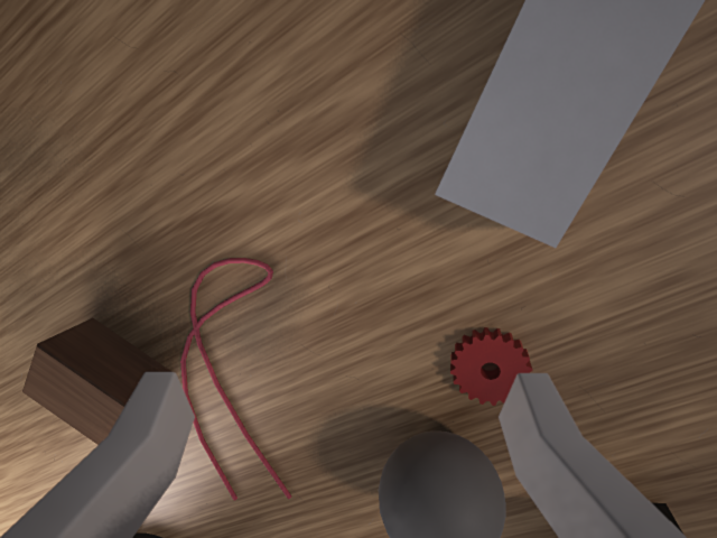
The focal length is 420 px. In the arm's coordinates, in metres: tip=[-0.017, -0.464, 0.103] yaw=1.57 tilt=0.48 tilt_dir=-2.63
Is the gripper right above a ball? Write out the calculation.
Ball: pixel (440, 490)
Where the gripper would land: (402, 274)
Offset right in the image: about 0.030 m
Offset up in the image: about -0.088 m
Image right, in the arm's axes = (cos(yaw), sin(yaw)) = (cos(1.57), sin(1.57)) = (0.001, 1.000)
Image up, in the arm's axes = (-sin(yaw), cos(yaw)) = (-1.000, 0.001)
Move = offset right * image right + offset up * image up = 0.030 * (0.001, 1.000) + (-0.088) * (-1.000, 0.001) = (0.088, 0.030) m
Target = tip + move = (-0.017, -0.464) + (0.088, 0.030) = (0.071, -0.434) m
Length of the move = sqrt(0.088^2 + 0.030^2) = 0.093 m
Lined up (within 0.02 m)? 0.093 >= 0.02, so no
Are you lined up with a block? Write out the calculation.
Block: pixel (560, 108)
Where the gripper would land: (402, 274)
Offset right in the image: about 0.060 m
Offset up in the image: about 0.082 m
Image right, in the arm's axes = (cos(yaw), sin(yaw)) = (cos(1.57), sin(1.57)) = (0.001, 1.000)
Image up, in the arm's axes = (-sin(yaw), cos(yaw)) = (-1.000, 0.001)
Move = offset right * image right + offset up * image up = 0.060 * (0.001, 1.000) + 0.082 * (-1.000, 0.001) = (-0.082, 0.060) m
Target = tip + move = (-0.017, -0.464) + (-0.082, 0.060) = (-0.099, -0.404) m
Length of the move = sqrt((-0.082)^2 + 0.060^2) = 0.102 m
Lined up (within 0.02 m)? 0.102 >= 0.02, so no
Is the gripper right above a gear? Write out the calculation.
Gear: pixel (486, 352)
Where the gripper would land: (402, 274)
Offset right in the image: about 0.048 m
Offset up in the image: about -0.036 m
Image right, in the arm's axes = (cos(yaw), sin(yaw)) = (cos(1.57), sin(1.57)) = (0.001, 1.000)
Image up, in the arm's axes = (-sin(yaw), cos(yaw)) = (-1.000, 0.001)
Move = offset right * image right + offset up * image up = 0.048 * (0.001, 1.000) + (-0.036) * (-1.000, 0.001) = (0.036, 0.048) m
Target = tip + move = (-0.017, -0.464) + (0.036, 0.048) = (0.019, -0.416) m
Length of the move = sqrt(0.036^2 + 0.048^2) = 0.060 m
Lined up (within 0.02 m)? 0.060 >= 0.02, so no
